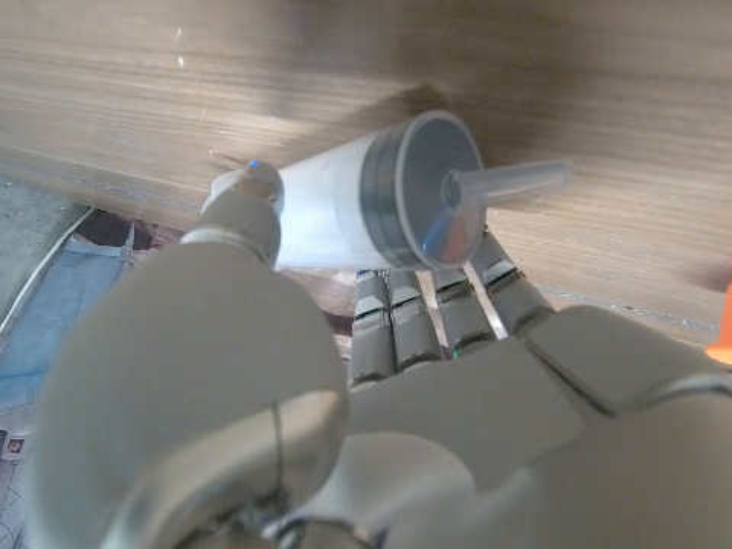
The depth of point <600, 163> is 115 mm.
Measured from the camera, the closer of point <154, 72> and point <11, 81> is point <154, 72>.
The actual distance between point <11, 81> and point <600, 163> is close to 313 mm.
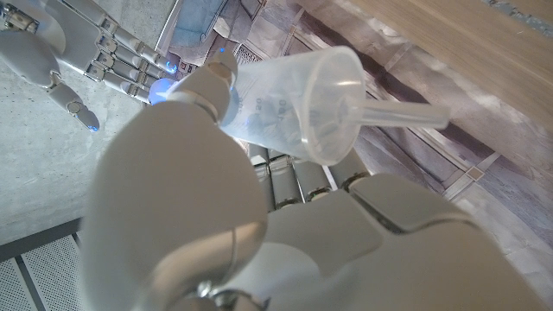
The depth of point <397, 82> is 487 mm.
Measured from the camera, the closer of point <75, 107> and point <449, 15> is point <75, 107>.
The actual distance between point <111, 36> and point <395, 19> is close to 541 mm.
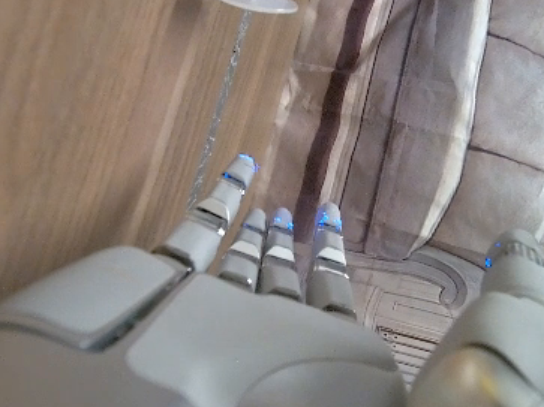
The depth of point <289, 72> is 595 mm.
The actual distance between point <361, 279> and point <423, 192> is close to 159 mm.
